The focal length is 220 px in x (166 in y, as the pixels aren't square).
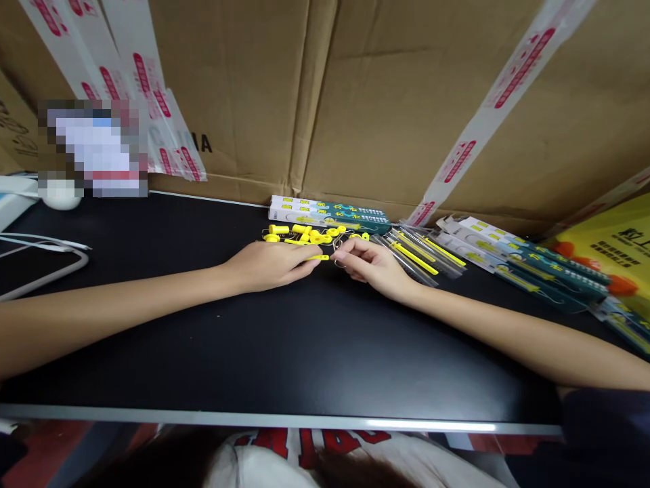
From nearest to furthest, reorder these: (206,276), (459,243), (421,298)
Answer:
(206,276)
(421,298)
(459,243)

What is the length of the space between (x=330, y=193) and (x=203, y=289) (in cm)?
30.6

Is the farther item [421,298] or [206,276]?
[421,298]

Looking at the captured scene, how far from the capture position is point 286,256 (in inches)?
9.77

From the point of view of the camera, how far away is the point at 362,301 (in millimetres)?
273

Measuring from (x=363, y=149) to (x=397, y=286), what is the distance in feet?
0.894

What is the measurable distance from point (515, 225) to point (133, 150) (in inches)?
29.31

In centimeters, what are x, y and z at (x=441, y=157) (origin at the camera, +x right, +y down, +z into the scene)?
(18.3, -18.0, 37.0)

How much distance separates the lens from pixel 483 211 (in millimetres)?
466

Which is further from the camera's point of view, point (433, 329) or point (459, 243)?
point (459, 243)

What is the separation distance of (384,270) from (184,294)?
0.713ft

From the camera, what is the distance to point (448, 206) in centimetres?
44.9

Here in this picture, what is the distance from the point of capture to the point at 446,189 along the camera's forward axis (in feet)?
1.374

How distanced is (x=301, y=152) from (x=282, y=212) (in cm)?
12.7

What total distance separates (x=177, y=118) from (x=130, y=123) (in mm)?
122

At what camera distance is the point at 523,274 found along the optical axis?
0.375 m

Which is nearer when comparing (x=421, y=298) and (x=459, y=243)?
(x=421, y=298)

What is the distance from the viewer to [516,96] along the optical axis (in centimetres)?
30.7

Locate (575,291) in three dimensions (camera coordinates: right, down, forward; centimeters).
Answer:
(36.1, 9.2, 34.7)

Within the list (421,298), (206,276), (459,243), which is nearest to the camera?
(206,276)

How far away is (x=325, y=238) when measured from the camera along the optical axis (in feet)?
1.211

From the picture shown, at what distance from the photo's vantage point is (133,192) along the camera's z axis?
347 mm

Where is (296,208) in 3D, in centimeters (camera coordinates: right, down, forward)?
(-5.2, -8.2, 38.7)
